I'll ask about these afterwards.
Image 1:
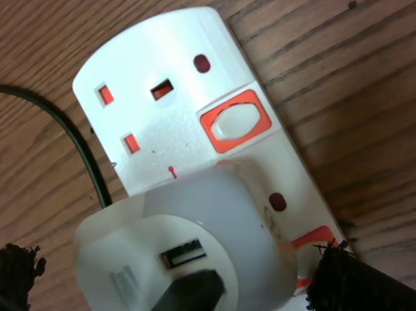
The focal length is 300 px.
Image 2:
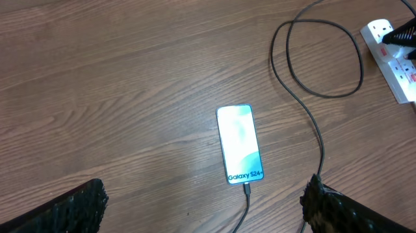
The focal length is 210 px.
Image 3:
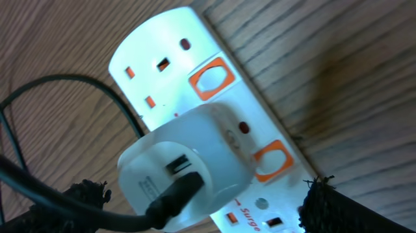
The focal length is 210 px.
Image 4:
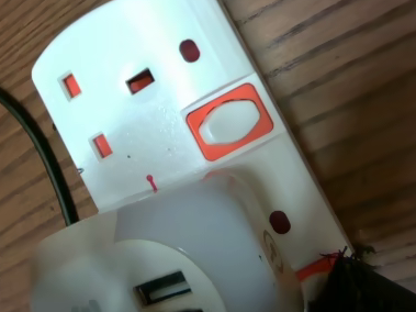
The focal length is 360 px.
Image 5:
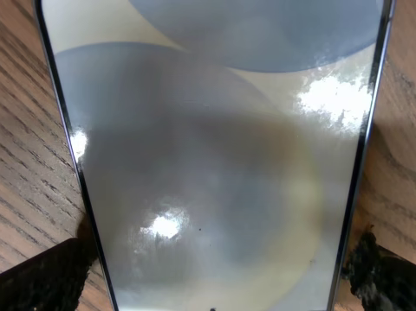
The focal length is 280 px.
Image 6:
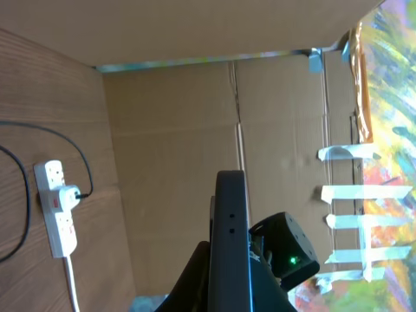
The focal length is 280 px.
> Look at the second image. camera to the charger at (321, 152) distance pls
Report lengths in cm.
45.3 centimetres
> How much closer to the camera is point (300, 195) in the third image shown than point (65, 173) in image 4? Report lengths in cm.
3.5 centimetres
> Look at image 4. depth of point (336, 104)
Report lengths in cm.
11.9 centimetres
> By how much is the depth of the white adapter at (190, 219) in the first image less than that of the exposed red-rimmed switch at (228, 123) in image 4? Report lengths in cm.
2.8 centimetres
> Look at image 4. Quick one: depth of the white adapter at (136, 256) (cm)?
7.7 centimetres
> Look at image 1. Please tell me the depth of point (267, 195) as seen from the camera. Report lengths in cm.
10.3 centimetres
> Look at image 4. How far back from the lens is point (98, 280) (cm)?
8.0 centimetres
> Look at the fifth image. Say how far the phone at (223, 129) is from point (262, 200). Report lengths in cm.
2.2 centimetres
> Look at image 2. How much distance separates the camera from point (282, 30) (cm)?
50.2 centimetres
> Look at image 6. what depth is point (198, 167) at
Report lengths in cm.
98.1 centimetres
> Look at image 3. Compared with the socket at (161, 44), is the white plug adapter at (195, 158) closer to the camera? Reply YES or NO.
YES
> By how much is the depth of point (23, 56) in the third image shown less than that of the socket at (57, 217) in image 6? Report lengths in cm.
41.7 centimetres
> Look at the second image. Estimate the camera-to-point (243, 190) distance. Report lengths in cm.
42.5 centimetres
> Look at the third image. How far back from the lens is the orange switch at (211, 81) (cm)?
11.3 centimetres
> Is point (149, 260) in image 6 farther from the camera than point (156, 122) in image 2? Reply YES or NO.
YES
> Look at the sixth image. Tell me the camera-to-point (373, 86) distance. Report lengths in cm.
90.3 centimetres
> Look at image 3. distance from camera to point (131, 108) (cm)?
16.7 centimetres
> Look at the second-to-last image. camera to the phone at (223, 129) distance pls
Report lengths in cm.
7.0 centimetres
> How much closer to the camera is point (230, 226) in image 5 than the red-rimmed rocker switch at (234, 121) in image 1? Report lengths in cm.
2.4 centimetres
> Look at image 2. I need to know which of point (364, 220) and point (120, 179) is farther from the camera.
point (120, 179)
